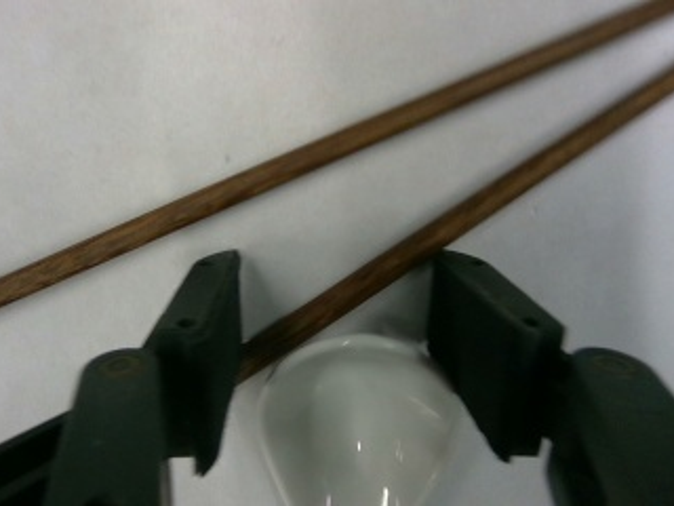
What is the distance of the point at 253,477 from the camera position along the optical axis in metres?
0.117

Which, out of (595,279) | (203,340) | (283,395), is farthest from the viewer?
(595,279)

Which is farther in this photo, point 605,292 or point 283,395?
point 605,292

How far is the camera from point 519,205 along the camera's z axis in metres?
0.107

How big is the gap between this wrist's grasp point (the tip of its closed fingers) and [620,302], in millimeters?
68

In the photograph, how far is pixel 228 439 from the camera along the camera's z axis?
114mm

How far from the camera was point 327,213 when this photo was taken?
0.104 m

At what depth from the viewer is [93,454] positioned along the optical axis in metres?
0.046

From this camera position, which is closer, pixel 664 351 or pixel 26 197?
pixel 26 197

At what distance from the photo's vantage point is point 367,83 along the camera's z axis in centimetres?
9.8

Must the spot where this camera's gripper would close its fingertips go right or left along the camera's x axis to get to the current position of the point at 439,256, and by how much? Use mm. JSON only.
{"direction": "right", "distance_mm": 23}

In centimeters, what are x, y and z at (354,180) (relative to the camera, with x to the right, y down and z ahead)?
(0.4, -1.6, 10.2)

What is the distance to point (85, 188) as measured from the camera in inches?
3.84

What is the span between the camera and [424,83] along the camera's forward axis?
9.9 cm

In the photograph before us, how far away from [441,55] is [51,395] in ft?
0.397

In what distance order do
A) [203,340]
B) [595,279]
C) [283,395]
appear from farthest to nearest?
1. [595,279]
2. [283,395]
3. [203,340]

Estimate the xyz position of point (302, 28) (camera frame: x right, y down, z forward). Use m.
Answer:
(-0.007, -0.047, 0.094)

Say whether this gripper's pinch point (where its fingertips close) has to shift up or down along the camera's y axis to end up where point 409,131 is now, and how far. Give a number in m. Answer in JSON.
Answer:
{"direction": "up", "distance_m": 0.034}

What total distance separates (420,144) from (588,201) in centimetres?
4.1

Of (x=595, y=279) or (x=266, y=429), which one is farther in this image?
(x=595, y=279)

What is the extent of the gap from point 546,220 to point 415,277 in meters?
0.032

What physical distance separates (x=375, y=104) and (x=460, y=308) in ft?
0.154

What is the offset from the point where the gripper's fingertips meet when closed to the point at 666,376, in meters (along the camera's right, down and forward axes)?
(0.082, 0.023, 0.006)

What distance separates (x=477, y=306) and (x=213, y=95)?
0.068 meters

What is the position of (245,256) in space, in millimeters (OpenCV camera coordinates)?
(-21, 1, 104)

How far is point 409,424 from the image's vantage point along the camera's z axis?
0.300 feet
